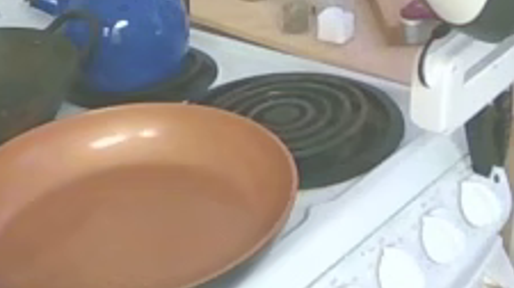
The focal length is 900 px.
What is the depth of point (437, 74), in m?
0.72
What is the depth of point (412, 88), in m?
0.74
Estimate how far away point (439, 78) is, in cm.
72.0
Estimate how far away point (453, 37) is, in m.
0.73
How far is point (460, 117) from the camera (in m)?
0.75
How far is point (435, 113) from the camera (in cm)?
73.2
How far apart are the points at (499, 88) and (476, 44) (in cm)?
6.9
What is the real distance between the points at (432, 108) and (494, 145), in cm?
12.6
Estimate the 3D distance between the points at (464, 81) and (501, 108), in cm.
9.1
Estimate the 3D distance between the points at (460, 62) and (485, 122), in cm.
10.7
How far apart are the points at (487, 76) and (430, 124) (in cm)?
7.0
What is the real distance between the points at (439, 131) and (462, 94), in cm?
3.6
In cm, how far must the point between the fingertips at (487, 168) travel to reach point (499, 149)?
2.7
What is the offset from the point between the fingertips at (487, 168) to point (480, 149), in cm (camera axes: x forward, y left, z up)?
-2.1, 1.3, 2.0
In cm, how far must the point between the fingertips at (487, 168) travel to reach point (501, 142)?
3.4
